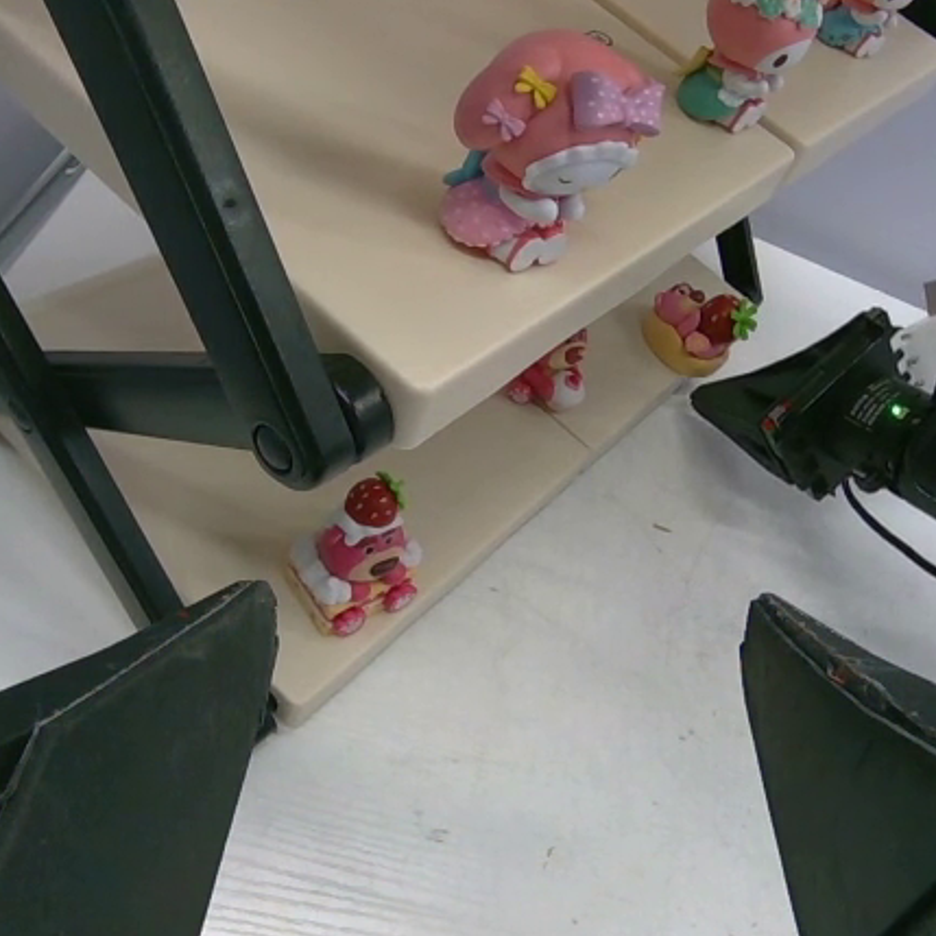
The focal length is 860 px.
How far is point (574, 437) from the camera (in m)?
0.499
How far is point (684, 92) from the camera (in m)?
0.309
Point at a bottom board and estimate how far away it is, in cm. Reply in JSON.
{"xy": [221, 522], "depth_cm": 38.3}
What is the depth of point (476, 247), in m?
0.220
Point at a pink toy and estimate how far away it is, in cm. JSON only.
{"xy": [561, 108], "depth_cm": 17.7}
